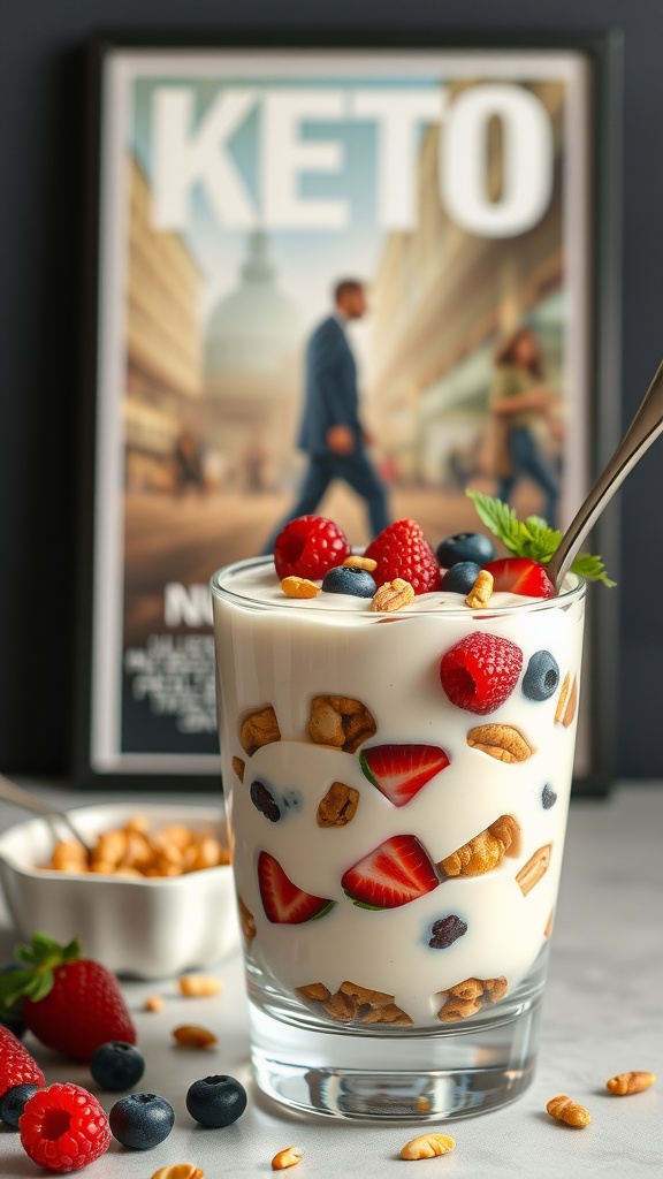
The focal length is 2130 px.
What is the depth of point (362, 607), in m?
0.474
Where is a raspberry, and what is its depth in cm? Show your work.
Location: (480, 671)
Edge pixels: (450, 698), (515, 643)
Size in pixels = sqrt((515 - 450)**2 + (698 - 643)**2) = 85 px
Physical size ~ 1.8 cm
Distance from the camera = focal length * physical size / size in pixels = 2130 * 1.8 / 85 = 45.1 cm
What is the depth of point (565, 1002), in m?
0.571
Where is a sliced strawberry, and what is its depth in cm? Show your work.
Location: (390, 875)
Edge pixels: (345, 891), (431, 860)
Size in pixels = sqrt((431 - 345)**2 + (891 - 860)**2) = 91 px
Physical size ~ 2.0 cm
Distance from the camera = focal length * physical size / size in pixels = 2130 * 2.0 / 91 = 46.8 cm
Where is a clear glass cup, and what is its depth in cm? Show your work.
Location: (395, 836)
Edge pixels: (390, 615), (399, 1119)
Size in pixels = sqrt((399 - 390)**2 + (1119 - 615)**2) = 504 px
Physical size ~ 11.3 cm
Distance from the camera = focal length * physical size / size in pixels = 2130 * 11.3 / 504 = 47.8 cm
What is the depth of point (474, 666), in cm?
45.8
